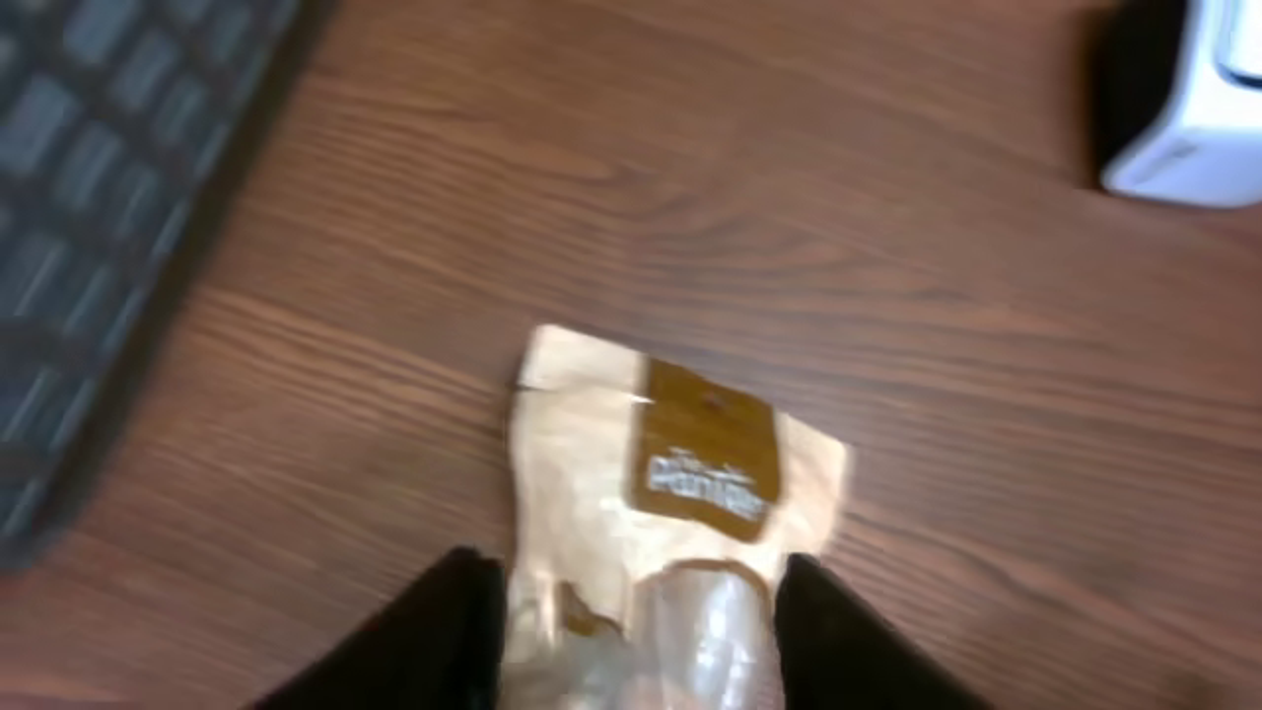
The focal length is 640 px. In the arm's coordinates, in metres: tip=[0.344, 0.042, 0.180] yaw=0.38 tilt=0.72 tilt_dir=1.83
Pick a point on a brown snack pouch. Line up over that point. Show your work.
Brown snack pouch: at (681, 484)
Where the gripper would land: (587, 551)
Gap right in the picture ≈ 0.033 m
Gap up in the picture ≈ 0.023 m
Picture right, in the arm's axes = (cos(yaw), sin(yaw)) = (cos(0.38), sin(0.38)) = (0.929, 0.371)
Picture up, in the arm's axes = (-sin(yaw), cos(yaw)) = (-0.371, 0.929)
Move = gap right × picture right + gap up × picture up = 0.033 × (0.929, 0.371) + 0.023 × (-0.371, 0.929) = (0.022, 0.034) m
Target = tip + move = (0.344, 0.042) + (0.022, 0.034) = (0.366, 0.076) m
Distance to move = √(0.022² + 0.034²) = 0.040 m
Lined up before moving (within 0.02 m)? 0.040 ≥ 0.02, so no
